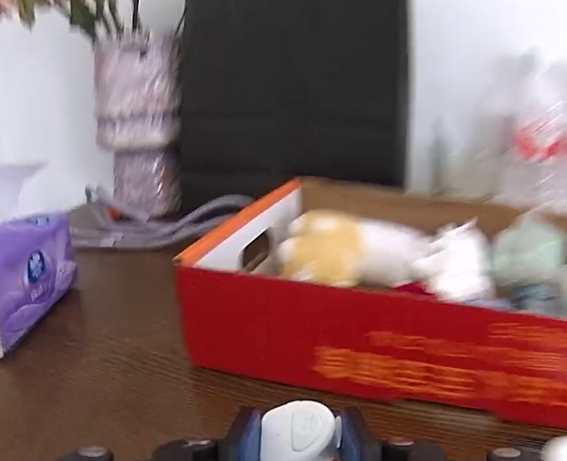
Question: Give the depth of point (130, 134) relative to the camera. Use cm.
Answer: approximately 58.1 centimetres

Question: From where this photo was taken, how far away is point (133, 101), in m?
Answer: approximately 0.567 metres

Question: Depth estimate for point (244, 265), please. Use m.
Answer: approximately 0.369 metres

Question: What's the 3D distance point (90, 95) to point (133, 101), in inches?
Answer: approximately 8.0 inches

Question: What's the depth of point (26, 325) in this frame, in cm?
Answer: approximately 33.0 centimetres

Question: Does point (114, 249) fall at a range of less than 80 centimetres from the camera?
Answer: yes

